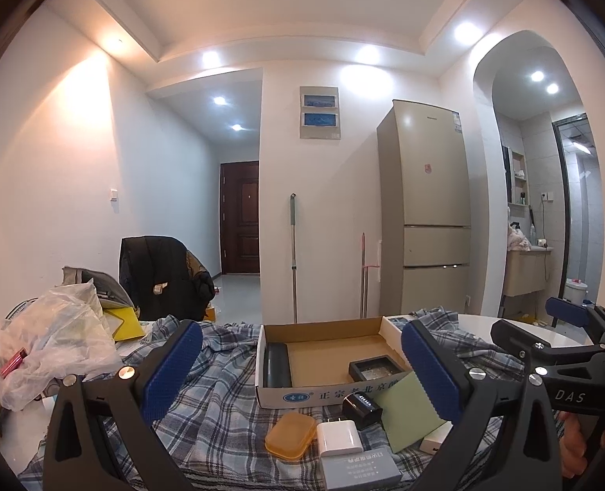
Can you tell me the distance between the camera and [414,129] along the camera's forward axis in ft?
4.185

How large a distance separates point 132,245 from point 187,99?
1.988 meters

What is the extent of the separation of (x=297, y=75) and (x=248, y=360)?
216.8 centimetres

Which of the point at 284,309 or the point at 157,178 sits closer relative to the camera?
the point at 284,309

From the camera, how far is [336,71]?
172.0cm

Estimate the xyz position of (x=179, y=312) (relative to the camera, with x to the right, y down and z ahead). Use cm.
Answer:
(-77.0, 41.4, 132.6)

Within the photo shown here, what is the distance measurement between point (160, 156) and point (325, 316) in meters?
2.454

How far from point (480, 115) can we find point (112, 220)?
10.281 feet

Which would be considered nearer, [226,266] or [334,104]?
[334,104]

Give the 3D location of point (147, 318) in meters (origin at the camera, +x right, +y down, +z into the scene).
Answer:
(-1.001, 0.462, 1.267)

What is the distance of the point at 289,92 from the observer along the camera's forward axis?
1744mm

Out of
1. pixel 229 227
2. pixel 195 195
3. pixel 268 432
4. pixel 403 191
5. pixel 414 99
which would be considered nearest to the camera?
pixel 268 432

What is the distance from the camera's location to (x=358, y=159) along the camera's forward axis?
1785 millimetres

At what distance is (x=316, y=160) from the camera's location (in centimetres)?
179.2

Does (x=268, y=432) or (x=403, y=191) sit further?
(x=403, y=191)

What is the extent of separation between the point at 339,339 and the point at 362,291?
1.245m

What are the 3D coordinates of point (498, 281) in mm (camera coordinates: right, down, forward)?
(1556, 268, 1424)

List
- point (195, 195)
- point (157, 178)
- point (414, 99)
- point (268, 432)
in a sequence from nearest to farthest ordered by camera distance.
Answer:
point (268, 432)
point (414, 99)
point (157, 178)
point (195, 195)

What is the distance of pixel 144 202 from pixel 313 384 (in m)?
2.482

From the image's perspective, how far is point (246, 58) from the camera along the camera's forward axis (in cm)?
163.5

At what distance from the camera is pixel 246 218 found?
176.12 inches

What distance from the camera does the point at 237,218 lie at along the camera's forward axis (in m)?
4.479

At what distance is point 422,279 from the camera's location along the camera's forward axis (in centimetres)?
135.8
